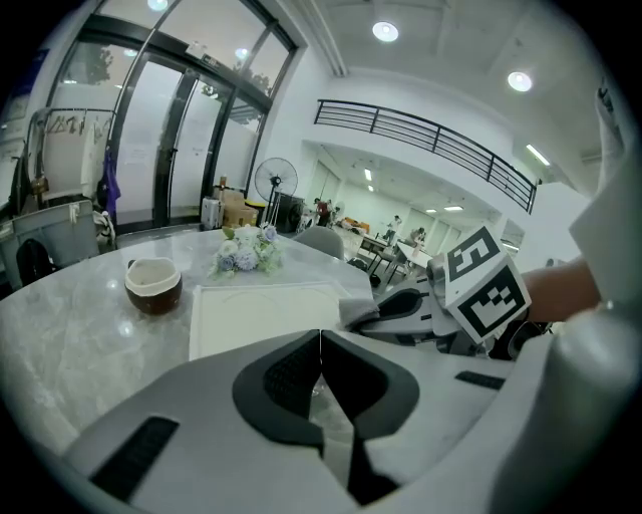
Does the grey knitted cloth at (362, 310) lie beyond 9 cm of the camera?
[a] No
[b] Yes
b
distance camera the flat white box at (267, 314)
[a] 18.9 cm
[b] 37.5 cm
a
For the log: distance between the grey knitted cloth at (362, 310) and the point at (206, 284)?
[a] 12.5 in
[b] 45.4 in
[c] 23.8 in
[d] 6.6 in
a
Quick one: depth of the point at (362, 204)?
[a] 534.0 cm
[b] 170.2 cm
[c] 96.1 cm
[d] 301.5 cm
a
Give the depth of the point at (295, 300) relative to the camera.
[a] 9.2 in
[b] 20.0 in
a
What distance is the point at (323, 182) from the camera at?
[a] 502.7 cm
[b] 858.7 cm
a
